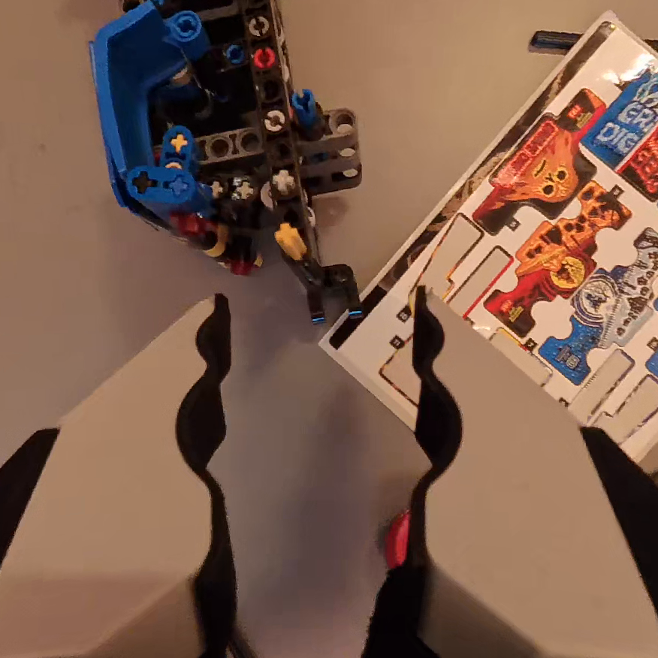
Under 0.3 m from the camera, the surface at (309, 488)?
yes
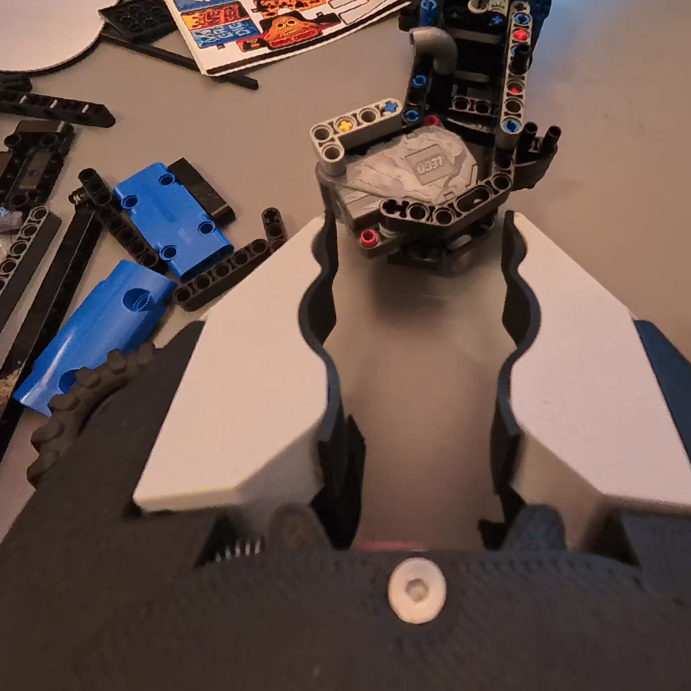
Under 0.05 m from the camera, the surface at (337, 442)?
no
